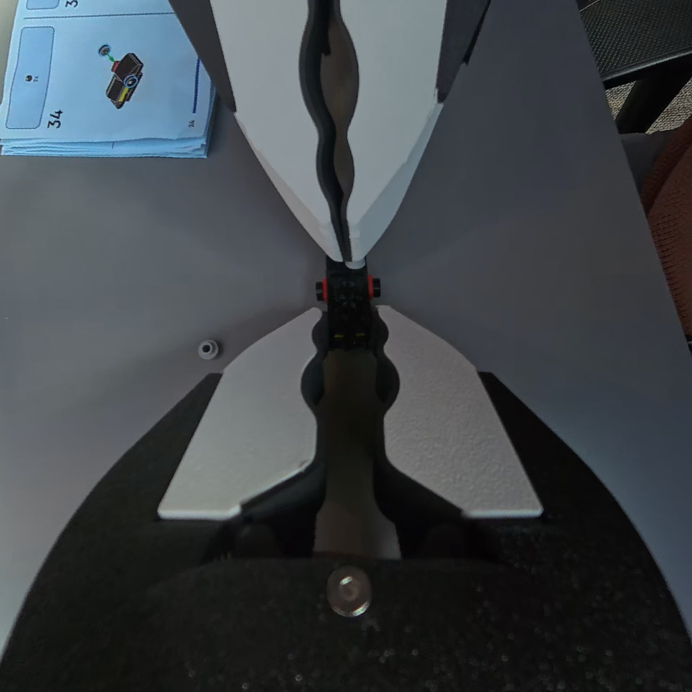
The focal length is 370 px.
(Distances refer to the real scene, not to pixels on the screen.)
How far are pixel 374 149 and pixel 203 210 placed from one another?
95 mm

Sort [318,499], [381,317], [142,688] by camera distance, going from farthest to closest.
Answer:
[381,317] → [318,499] → [142,688]

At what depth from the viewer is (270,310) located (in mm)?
155

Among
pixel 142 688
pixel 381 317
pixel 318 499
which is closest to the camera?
pixel 142 688

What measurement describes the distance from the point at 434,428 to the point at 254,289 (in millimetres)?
106

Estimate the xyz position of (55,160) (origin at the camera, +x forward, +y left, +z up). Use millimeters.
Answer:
(178, 140, 89)

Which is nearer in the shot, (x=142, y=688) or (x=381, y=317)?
(x=142, y=688)

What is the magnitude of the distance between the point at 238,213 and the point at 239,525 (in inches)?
5.50

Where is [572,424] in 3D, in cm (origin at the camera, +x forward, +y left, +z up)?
(13.7, -8.5, -3.0)

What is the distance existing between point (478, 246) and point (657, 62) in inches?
11.78

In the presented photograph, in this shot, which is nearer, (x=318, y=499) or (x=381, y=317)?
(x=318, y=499)

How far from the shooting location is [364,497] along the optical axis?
136 mm

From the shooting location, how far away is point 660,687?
45 millimetres

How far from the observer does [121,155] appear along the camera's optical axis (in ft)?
0.58

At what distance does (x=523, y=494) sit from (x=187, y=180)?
18.1cm

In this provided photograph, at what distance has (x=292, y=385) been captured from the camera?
90 millimetres

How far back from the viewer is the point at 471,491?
0.218 feet

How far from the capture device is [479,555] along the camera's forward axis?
0.06 m

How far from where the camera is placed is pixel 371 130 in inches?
4.09

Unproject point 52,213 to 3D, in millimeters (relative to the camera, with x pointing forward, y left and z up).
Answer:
(171, 136, 61)

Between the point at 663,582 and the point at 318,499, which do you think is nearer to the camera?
the point at 663,582

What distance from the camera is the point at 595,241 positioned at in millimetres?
152

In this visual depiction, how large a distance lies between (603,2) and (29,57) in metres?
0.42
